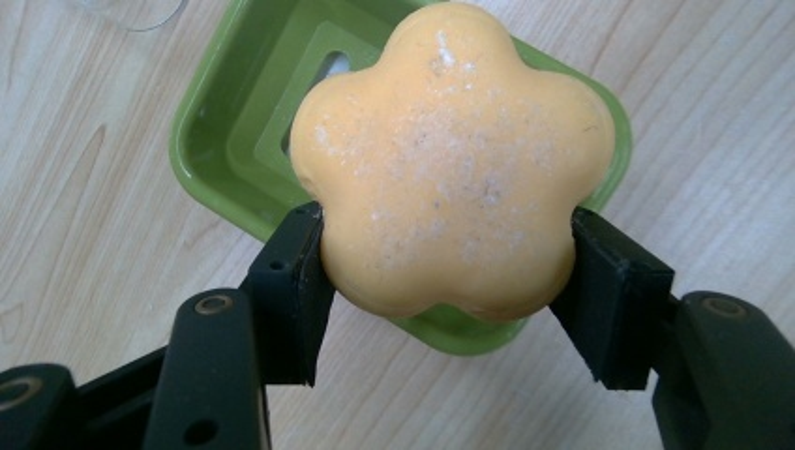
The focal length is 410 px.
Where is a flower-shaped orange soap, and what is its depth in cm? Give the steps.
Position in the image: (450, 141)
Edges: (354, 301), (526, 66)
Size in pixels = sqrt((526 - 354)^2 + (301 - 66)^2) = 291 px
True size: about 5.4 cm
Distance = focal length * true size / size in pixels = 410 * 5.4 / 291 = 7.6 cm
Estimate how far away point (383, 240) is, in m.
0.075
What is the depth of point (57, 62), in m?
0.175
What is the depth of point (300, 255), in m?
0.076
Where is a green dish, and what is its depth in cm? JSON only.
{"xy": [280, 38], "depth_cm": 14.5}
